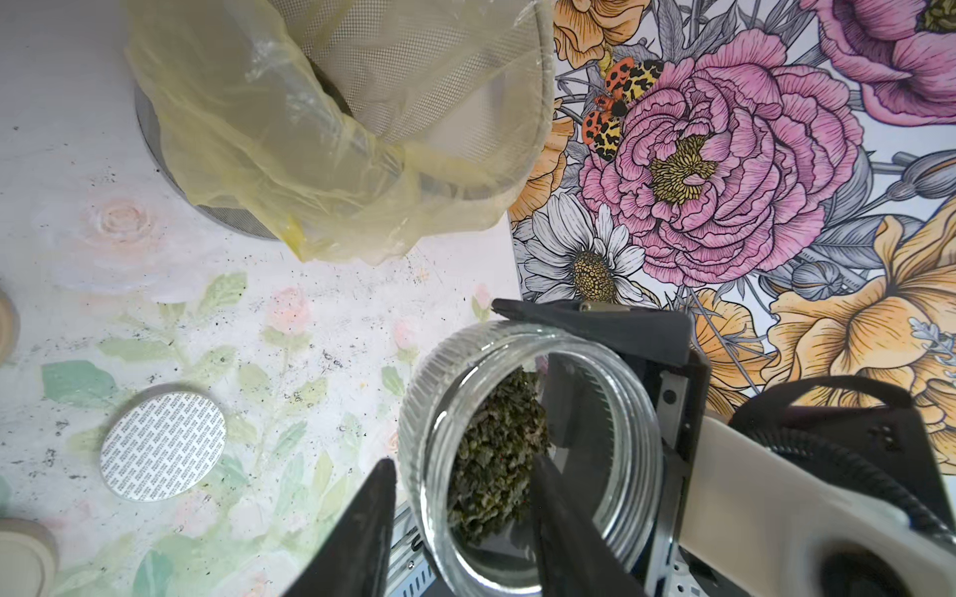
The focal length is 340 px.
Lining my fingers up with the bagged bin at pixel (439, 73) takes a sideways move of three centimetres to the left.
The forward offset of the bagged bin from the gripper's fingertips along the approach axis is thirty-two centimetres.
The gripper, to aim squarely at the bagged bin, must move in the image up.
